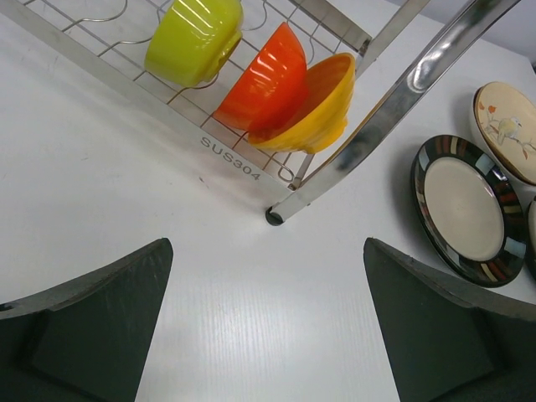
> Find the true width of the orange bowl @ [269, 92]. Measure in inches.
~2.3 inches
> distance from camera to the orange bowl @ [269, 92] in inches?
~10.9 inches
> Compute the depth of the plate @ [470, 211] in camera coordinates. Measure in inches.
~18.6 inches
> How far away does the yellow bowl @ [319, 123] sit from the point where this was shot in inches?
~10.7 inches
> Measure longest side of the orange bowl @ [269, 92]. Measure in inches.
~3.5 inches
